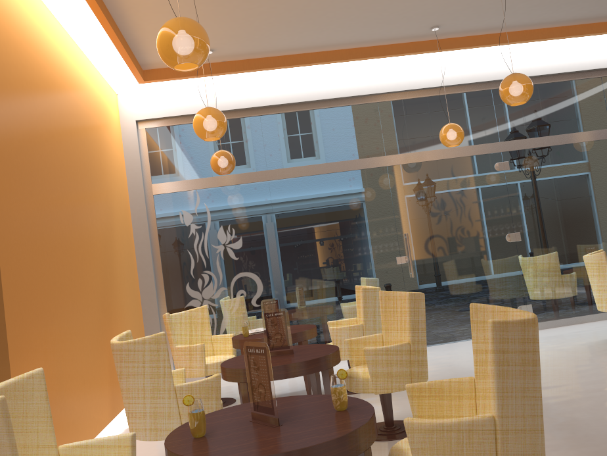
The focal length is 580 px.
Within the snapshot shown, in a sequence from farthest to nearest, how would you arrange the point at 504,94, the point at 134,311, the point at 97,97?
the point at 134,311 → the point at 97,97 → the point at 504,94

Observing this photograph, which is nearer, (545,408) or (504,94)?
(545,408)

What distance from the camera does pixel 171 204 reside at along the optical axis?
774 centimetres

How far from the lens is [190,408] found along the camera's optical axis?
234cm

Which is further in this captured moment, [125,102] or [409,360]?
[125,102]

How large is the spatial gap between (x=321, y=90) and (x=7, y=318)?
537 cm

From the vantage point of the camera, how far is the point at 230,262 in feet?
25.4

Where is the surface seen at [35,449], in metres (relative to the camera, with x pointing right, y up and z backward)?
(-1.12, -0.92, -2.43)

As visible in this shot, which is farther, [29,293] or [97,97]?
[97,97]

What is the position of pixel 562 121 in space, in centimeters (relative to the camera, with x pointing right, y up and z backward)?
(366, 151, -823)

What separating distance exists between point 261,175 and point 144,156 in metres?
1.57

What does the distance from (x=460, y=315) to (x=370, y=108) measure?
3.09 metres

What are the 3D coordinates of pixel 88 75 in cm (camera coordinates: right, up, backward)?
(-233, 165, -632)

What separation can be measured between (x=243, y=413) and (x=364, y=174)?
223 inches

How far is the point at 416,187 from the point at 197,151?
3014 mm

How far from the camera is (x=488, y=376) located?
268 cm

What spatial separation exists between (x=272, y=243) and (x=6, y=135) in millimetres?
4272

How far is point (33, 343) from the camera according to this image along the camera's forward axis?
3.92 m

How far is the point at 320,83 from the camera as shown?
792 centimetres

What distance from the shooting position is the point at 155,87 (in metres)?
7.66

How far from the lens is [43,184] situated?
177 inches

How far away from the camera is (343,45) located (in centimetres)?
740

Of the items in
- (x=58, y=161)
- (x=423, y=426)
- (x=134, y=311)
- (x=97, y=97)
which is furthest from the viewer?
(x=134, y=311)
